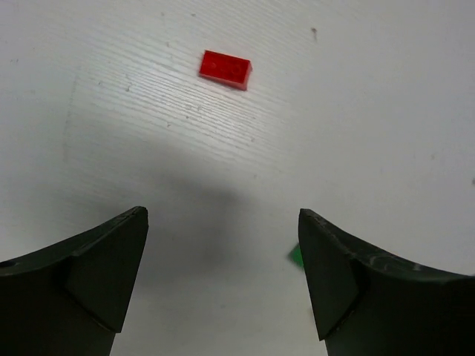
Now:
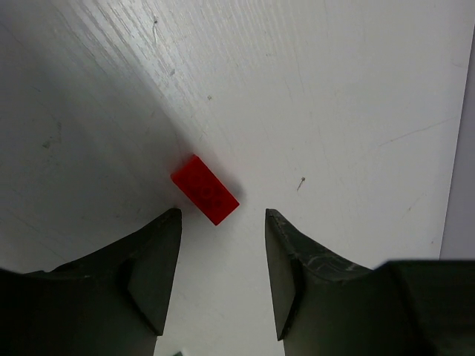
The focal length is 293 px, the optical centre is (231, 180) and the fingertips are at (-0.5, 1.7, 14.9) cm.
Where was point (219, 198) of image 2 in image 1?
[236, 65]
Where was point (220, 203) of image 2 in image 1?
[239, 68]
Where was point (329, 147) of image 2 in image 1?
out of view
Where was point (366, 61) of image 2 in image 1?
out of view
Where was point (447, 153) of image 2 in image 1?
out of view
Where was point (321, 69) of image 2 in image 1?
out of view
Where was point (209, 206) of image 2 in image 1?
[231, 75]
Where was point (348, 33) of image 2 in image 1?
out of view
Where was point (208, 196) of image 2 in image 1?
[227, 68]
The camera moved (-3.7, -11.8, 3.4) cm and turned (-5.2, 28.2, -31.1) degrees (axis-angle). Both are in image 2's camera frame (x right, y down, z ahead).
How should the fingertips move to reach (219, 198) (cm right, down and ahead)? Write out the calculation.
Same point in image 1: (236, 65)
Lens distortion: small
Corrected for the turn = (236, 65) rotated by (5.2, -28.2, 31.1) degrees = (163, 6)
Shift in y = 6 - 198 = -192 px
Pixels from centre = 6 - 180 = -174 px
Depth = (focal length · move down - pixels from centre · move ahead) / shift = (293 · (-11.8) - (-174) · 3.4) / (-192) = (-3457.4 - (-591.6)) / (-192) = -2865.8 / (-192) = 14.9 cm
Right of the camera = (x - centre x) · depth / focal length = (219 - 231) · 14.9 / 293 = -0.6 cm
Down from the camera = (y - centre y) · depth / focal length = (198 - 180) · 14.9 / 293 = 0.9 cm
From the fingertips = (right, down, depth) - fingertips = (-0.6, 0.9, 14.9) - (-0.5, 1.7, 14.9) = (-0.1, -0.8, 0.0) cm
Would the fingertips close on that exact spot? maybe
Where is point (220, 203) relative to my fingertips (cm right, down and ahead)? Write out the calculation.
Same point in image 1: (239, 68)
Lens distortion: small
Corrected for the turn = (239, 68) rotated by (5.2, -28.2, 31.1) degrees = (164, 11)
Shift in y = 11 - 203 = -192 px
Pixels from centre = 11 - 180 = -169 px
Depth = (focal length · move down - pixels from centre · move ahead) / shift = (293 · (-11.8) - (-169) · 3.4) / (-192) = (-3457.4 - (-574.6)) / (-192) = -2882.8 / (-192) = 15.0 cm
Right of the camera = (x - centre x) · depth / focal length = (220 - 231) · 15.0 / 293 = -0.6 cm
Down from the camera = (y - centre y) · depth / focal length = (203 - 180) · 15.0 / 293 = 1.2 cm
From the fingertips = (right, down, depth) - fingertips = (-0.6, 1.2, 15.0) - (-0.5, 1.7, 14.9) = (-0.1, -0.5, 0.1) cm
Would the fingertips close on that exact spot? yes
